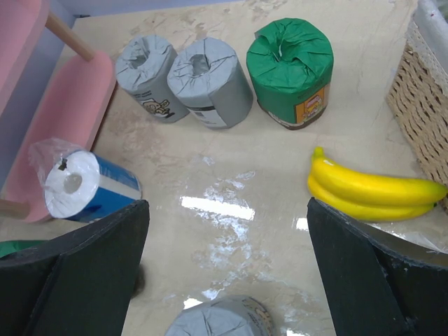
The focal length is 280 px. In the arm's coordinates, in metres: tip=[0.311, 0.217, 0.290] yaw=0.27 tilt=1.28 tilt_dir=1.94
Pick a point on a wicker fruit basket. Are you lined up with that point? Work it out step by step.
Wicker fruit basket: at (417, 96)
Spot straight below the gripper: (290, 253)
Error right in the picture ≈ 0.173 m
Error up in the picture ≈ 0.165 m
Picture right, in the arm's axes = (cos(yaw), sin(yaw)) = (cos(0.27), sin(0.27)) = (0.964, 0.267)
Picture up, in the arm's axes = (-sin(yaw), cos(yaw)) = (-0.267, 0.964)
Move = error right × picture right + error up × picture up = 0.173 × (0.964, 0.267) + 0.165 × (-0.267, 0.964) = (0.123, 0.205) m
Goal = tip + move = (0.311, 0.217) + (0.123, 0.205) = (0.434, 0.422) m
Length of the move = √(0.123² + 0.205²) = 0.239 m
Lined up (within 0.02 m)? 0.239 ≥ 0.02, so no
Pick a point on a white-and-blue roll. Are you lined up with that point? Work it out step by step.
White-and-blue roll: at (87, 187)
Spot straight below the gripper: (290, 253)
Error right in the picture ≈ -0.271 m
Error up in the picture ≈ 0.090 m
Picture right, in the arm's axes = (cos(yaw), sin(yaw)) = (cos(0.27), sin(0.27)) = (0.964, 0.267)
Picture up, in the arm's axes = (-sin(yaw), cos(yaw)) = (-0.267, 0.964)
Move = error right × picture right + error up × picture up = -0.271 × (0.964, 0.267) + 0.090 × (-0.267, 0.964) = (-0.285, 0.014) m
Goal = tip + move = (0.311, 0.217) + (-0.285, 0.014) = (0.026, 0.231) m
Length of the move = √((-0.285)² + 0.014²) = 0.285 m
Lined up (within 0.02 m)? 0.285 ≥ 0.02, so no
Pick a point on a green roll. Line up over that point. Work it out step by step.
Green roll: at (290, 54)
Spot straight below the gripper: (290, 253)
Error right in the picture ≈ 0.034 m
Error up in the picture ≈ 0.240 m
Picture right, in the arm's axes = (cos(yaw), sin(yaw)) = (cos(0.27), sin(0.27)) = (0.964, 0.267)
Picture up, in the arm's axes = (-sin(yaw), cos(yaw)) = (-0.267, 0.964)
Move = error right × picture right + error up × picture up = 0.034 × (0.964, 0.267) + 0.240 × (-0.267, 0.964) = (-0.031, 0.240) m
Goal = tip + move = (0.311, 0.217) + (-0.031, 0.240) = (0.280, 0.457) m
Length of the move = √((-0.031)² + 0.240²) = 0.242 m
Lined up to begin with (within 0.02 m)? 0.242 ≥ 0.02, so no
